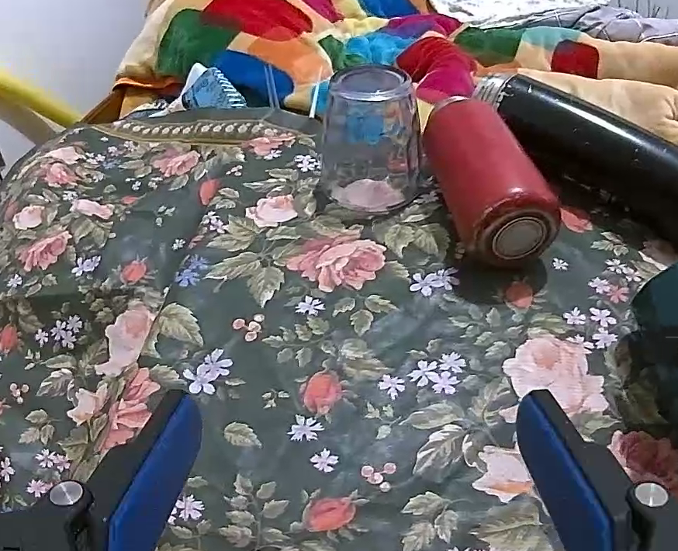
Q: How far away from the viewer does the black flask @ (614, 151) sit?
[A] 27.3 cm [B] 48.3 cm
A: [A]
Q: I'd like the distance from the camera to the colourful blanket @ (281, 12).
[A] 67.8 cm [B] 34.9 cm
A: [A]
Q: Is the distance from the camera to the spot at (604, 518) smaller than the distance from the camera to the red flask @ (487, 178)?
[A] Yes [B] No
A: [A]
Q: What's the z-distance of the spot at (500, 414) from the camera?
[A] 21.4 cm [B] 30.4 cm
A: [A]
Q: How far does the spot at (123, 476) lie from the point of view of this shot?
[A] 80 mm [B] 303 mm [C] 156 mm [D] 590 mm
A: [A]
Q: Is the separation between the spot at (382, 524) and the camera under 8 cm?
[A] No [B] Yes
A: [A]
